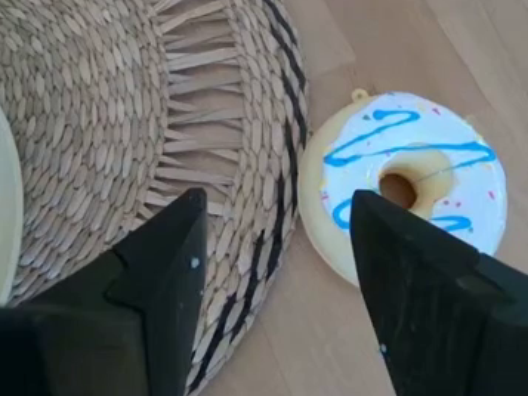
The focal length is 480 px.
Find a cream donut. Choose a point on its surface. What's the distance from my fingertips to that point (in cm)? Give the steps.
Where the fingertips would meet: pixel (284, 224), depth: about 10.9 cm
Cream donut: pixel (392, 135), depth: about 19.3 cm
Forward = object depth - fingertip depth = 19.3 - 10.9 = 8.4 cm
Right of the fingertips: about 5.2 cm
Down from the fingertips: about -2.2 cm
Distance = sqrt(forward^2 + right^2 + down^2) = sqrt(8.4^2 + 5.2^2 + (-2.2)^2) = 10.1 cm
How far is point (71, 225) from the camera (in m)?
0.21
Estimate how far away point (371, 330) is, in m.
0.20
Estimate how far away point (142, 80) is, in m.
0.23
